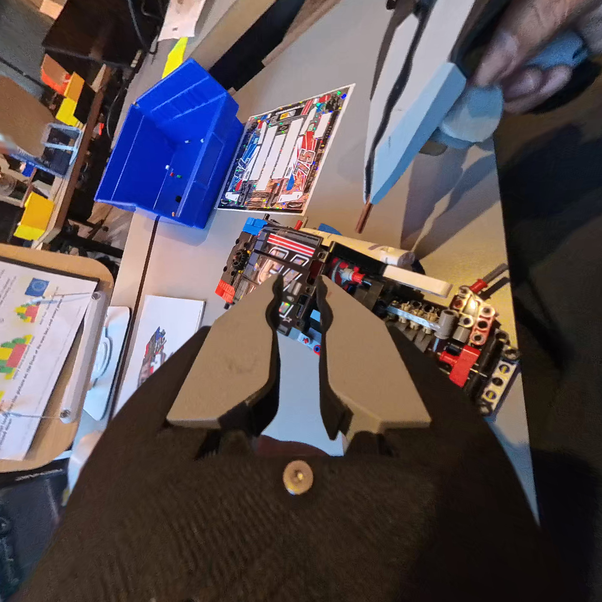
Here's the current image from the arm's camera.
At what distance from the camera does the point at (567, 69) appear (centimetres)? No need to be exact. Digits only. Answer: 14
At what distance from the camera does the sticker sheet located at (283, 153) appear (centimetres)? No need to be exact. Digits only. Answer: 34
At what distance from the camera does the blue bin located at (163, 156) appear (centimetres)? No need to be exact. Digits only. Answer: 57
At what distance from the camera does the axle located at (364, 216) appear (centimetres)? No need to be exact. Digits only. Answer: 16
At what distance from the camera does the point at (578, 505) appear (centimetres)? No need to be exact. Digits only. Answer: 18
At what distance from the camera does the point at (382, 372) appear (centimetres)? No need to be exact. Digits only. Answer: 8
